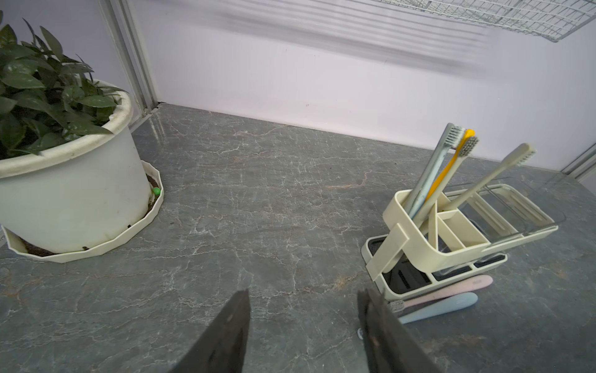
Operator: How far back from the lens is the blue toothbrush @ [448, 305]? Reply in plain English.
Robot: The camera depth at the blue toothbrush @ [448, 305] is 0.274 m.
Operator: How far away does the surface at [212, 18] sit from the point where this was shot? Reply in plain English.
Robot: The surface at [212, 18] has a depth from the camera of 0.434 m.
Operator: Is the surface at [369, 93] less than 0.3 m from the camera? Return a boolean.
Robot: false
